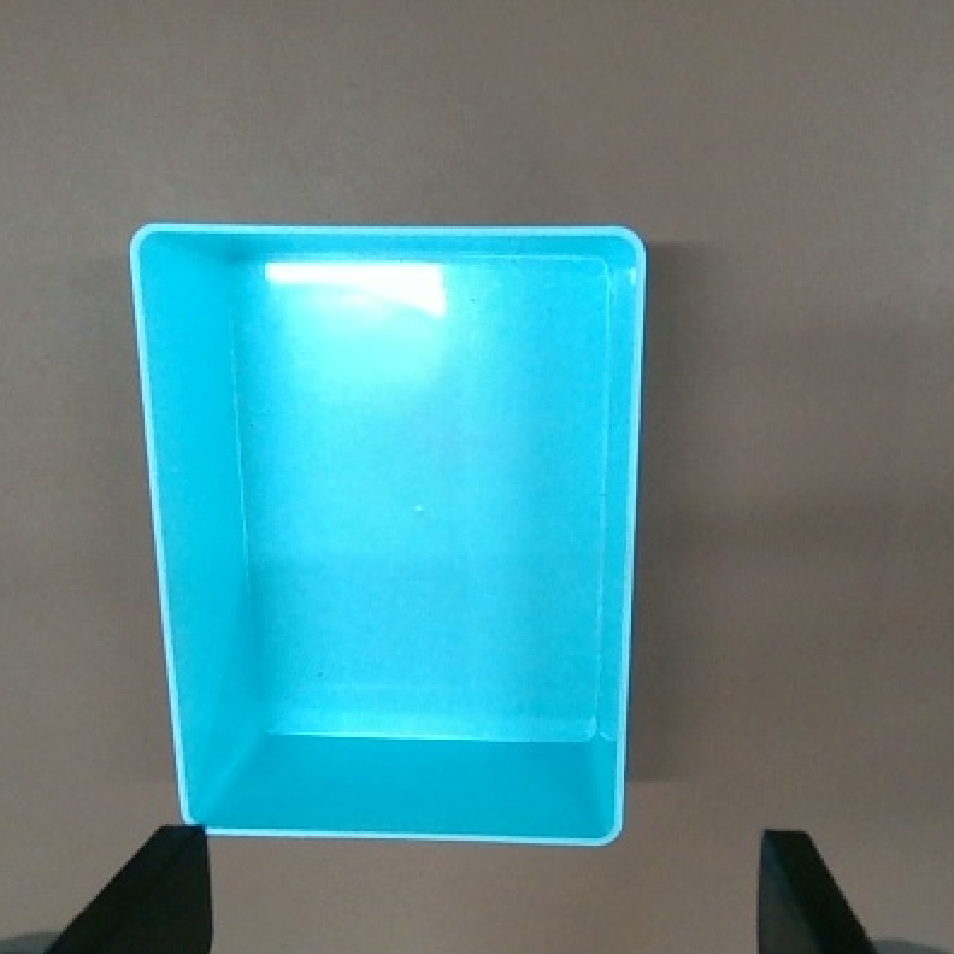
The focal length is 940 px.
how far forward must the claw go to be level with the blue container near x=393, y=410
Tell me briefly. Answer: The gripper's remaining advance to be level with the blue container near x=393, y=410 is 40.0 cm.
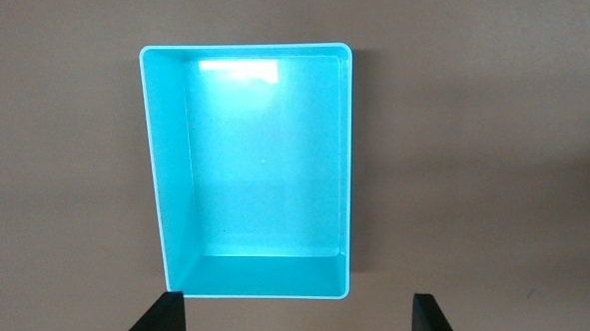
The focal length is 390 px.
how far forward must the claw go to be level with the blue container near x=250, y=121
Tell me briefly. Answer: The gripper's remaining advance to be level with the blue container near x=250, y=121 is 40.0 cm.
